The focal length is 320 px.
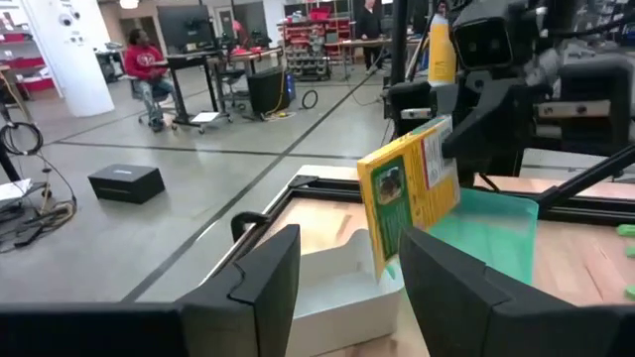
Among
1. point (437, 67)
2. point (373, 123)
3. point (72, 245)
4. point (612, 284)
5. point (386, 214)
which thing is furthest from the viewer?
point (373, 123)

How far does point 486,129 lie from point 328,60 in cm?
526.7

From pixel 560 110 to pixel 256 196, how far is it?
2.273m

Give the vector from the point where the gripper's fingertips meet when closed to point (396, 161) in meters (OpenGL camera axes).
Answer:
(0.035, 0.031, -0.081)

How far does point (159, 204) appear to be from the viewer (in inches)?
95.17

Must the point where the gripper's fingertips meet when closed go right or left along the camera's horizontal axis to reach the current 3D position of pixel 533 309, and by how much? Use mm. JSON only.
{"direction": "right", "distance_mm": 27}

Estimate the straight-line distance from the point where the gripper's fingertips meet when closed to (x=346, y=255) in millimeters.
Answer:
403

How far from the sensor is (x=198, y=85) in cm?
544.3

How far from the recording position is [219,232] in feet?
6.680

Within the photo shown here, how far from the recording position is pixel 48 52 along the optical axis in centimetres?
402.4

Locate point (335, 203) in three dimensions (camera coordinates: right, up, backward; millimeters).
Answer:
(34, -49, -711)

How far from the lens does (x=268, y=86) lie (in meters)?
4.105

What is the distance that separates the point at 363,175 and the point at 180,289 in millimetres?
1712

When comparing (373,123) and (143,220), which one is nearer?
(143,220)

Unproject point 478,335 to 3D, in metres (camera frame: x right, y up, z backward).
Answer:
(0.031, -0.030, -0.062)

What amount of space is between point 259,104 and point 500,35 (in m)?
4.057

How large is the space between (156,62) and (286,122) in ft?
5.198

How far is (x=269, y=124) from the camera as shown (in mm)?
3974

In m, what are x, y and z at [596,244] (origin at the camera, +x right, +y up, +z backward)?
(0.455, -0.104, -0.523)

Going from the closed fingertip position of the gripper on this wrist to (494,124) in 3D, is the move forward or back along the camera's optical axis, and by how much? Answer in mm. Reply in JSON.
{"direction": "forward", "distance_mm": 127}

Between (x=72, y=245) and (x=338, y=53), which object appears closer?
(x=72, y=245)

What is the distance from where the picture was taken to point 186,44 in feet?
12.287

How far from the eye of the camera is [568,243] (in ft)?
1.744

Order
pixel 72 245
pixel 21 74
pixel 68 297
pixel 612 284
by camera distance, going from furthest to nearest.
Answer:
1. pixel 21 74
2. pixel 72 245
3. pixel 68 297
4. pixel 612 284

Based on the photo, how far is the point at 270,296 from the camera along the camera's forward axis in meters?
0.069

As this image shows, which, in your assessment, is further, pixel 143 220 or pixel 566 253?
pixel 143 220

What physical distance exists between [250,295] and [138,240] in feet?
7.562
